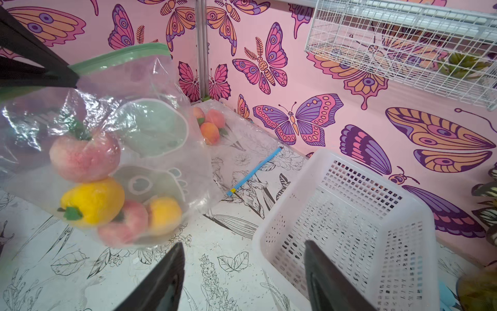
Q1. quick check: the reddish peach seen at (x=85, y=161) left or right of the tool tip
1: right
2: left
A1. 2

Q2. How far ahead of the fingertips is the yellow fruit seen at (x=92, y=203), measured along the gripper's pointing direction?
1: 0.120 m
2: 0.039 m
3: 0.083 m
4: 0.057 m
A2. 1

Q3. I need to line up with the yellow fruit seen at (x=92, y=203). How far sideways?
1: right 0.210 m
2: left 0.210 m
A3. 2

